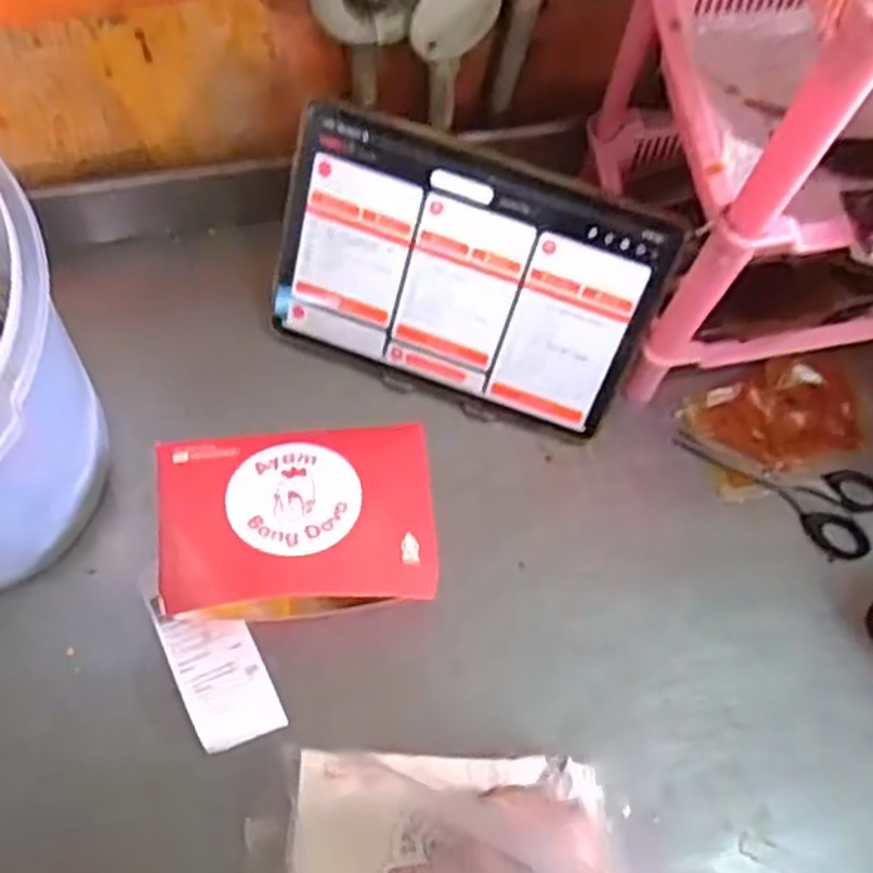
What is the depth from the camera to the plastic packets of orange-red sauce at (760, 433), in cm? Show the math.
Edge pixels: (679, 436), (859, 396)
Physical size across the view: about 13.8 cm
Size in the image = sqrt((859 - 679)^2 + (436 - 396)^2) = 184 px
Focal length: about 880 px
Distance from the camera = focal length * physical size / size in the image = 880 * 13.8 / 184 = 66.0 cm
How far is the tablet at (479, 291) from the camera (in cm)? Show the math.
Edge pixels: (286, 202), (647, 328)
Physical size across the view: about 26.2 cm
Size in the image = sqrt((647 - 286)^2 + (328 - 202)^2) = 382 px
Distance from the camera = focal length * physical size / size in the image = 880 * 26.2 / 382 = 60.4 cm
